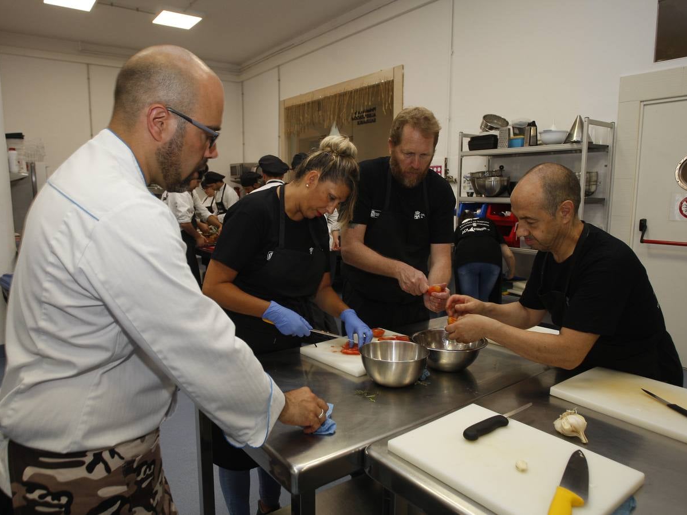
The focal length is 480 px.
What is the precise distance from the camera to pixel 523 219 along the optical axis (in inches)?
67.1

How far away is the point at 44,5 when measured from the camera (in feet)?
20.4

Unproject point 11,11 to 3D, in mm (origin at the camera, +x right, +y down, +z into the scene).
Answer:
(-4577, -3386, 6442)

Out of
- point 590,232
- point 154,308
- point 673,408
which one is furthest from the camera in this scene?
point 590,232

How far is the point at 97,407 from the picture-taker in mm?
991

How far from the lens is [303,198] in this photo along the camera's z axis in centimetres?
190

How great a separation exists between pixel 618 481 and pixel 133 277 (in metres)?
1.09

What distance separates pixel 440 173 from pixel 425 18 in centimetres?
183

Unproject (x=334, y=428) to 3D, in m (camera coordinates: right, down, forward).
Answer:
(-0.03, 0.45, 1.24)

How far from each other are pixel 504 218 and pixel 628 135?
1.19 metres

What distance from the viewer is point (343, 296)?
2.67 m

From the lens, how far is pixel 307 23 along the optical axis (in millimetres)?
7104

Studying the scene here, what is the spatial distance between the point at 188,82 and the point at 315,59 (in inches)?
275

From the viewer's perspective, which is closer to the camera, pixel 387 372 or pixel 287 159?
pixel 387 372

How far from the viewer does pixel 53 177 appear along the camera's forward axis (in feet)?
3.30

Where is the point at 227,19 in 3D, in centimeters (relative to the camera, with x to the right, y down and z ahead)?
(-167, -342, 681)

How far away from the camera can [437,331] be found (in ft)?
6.31

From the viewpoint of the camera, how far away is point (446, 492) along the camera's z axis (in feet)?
3.36

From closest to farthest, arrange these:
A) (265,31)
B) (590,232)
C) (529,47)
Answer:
(590,232) → (529,47) → (265,31)

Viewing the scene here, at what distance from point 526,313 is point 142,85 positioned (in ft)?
5.49

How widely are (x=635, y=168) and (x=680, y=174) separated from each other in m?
0.33

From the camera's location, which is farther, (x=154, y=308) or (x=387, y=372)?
(x=387, y=372)
